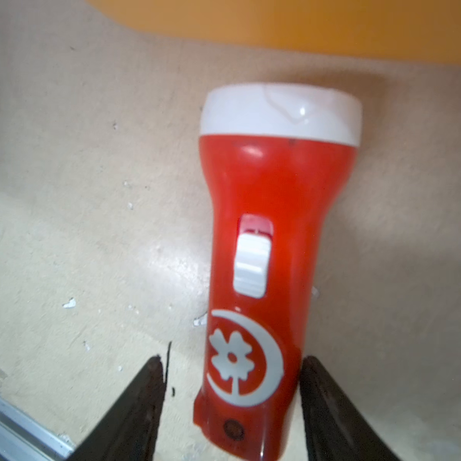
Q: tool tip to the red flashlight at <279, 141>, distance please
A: 7.8 cm
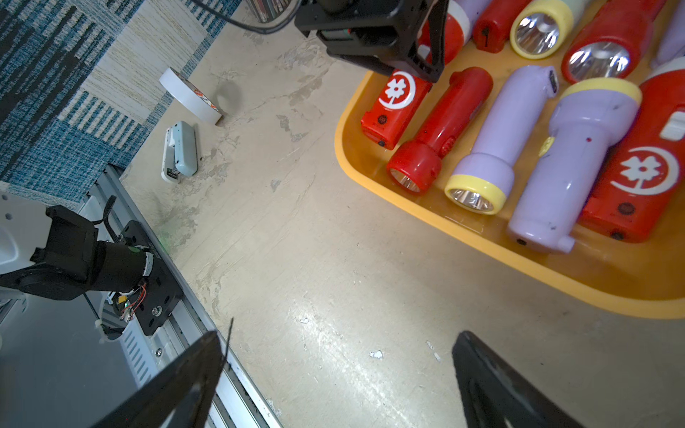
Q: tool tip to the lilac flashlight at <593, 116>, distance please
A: 23.3 cm
